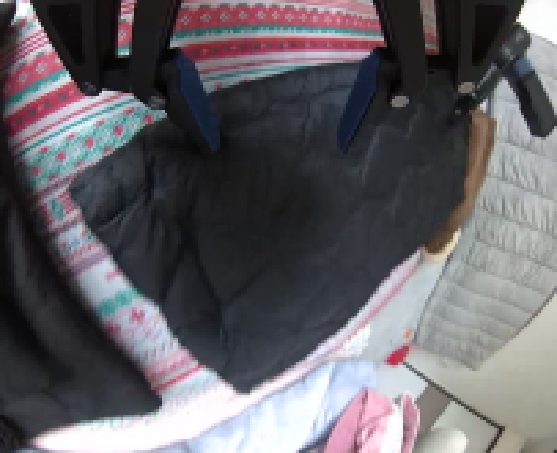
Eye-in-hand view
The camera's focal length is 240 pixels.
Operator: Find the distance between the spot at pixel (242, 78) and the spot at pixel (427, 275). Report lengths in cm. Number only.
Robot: 103.8
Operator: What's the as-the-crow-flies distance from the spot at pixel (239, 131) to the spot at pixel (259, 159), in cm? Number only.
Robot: 2.1
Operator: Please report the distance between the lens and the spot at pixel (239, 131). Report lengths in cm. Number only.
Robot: 13.6
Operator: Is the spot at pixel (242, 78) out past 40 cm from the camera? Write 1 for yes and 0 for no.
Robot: 0
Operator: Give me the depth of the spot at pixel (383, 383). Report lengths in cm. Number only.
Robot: 170.8
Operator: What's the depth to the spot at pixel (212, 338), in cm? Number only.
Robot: 17.7
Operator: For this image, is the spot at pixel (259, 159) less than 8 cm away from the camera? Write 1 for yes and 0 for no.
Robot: 0
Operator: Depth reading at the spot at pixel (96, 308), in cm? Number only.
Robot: 16.1
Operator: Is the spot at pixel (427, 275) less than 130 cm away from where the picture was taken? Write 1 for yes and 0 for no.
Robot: 1
